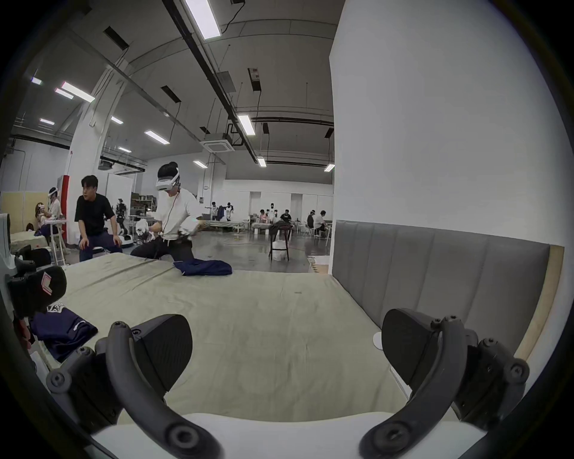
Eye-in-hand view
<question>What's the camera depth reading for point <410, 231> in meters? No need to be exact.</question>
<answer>about 0.4 m</answer>
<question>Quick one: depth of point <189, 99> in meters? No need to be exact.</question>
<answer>about 4.4 m</answer>
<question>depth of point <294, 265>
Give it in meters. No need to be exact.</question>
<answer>about 3.1 m</answer>
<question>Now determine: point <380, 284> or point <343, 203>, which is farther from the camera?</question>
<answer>point <343, 203></answer>
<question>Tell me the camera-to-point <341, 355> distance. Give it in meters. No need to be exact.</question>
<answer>about 0.4 m</answer>
